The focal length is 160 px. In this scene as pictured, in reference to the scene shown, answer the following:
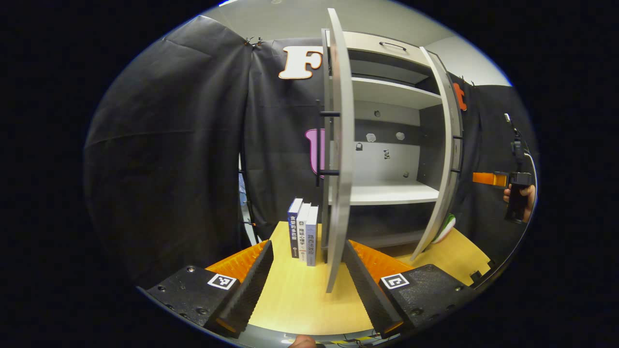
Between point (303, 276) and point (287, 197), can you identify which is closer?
point (303, 276)

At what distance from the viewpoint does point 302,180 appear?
2.680 feet

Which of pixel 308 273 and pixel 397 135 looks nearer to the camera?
pixel 308 273

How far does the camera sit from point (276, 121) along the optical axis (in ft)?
2.403

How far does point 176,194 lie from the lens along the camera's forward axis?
344 millimetres

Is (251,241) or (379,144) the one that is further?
(251,241)

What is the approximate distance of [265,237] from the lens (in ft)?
2.842

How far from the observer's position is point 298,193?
838mm

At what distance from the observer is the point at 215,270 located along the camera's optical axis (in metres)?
0.075

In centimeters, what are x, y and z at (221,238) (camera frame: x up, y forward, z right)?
(-31.2, 55.7, -38.8)

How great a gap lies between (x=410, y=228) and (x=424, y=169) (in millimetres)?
326

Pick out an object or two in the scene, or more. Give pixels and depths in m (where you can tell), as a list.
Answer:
- table (294, 295)
- black handle (318, 143)
- grey cabinet (387, 193): 0.507 m

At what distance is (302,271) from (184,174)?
571mm

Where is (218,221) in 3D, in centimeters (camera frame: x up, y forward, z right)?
(-21.7, 54.5, -38.2)

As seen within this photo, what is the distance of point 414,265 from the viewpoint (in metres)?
0.442

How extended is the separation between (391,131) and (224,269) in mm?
785

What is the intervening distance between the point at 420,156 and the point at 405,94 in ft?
1.210

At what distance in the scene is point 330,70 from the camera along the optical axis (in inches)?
14.39
